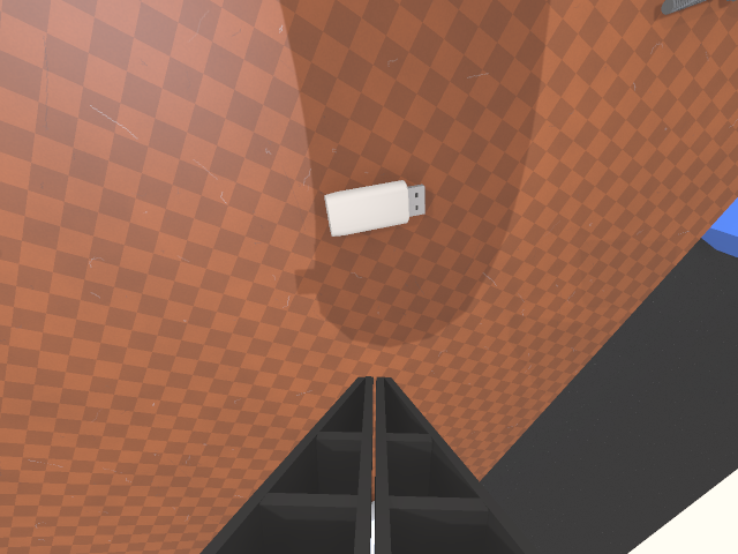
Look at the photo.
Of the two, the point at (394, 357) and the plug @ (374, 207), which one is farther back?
the point at (394, 357)
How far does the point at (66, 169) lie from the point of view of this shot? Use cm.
around 12.6 cm
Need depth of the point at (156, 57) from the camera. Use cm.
around 11.7 cm
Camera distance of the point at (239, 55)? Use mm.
around 123 mm
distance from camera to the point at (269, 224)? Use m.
around 0.155 m
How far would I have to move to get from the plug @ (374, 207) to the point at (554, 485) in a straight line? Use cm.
around 267.8 cm
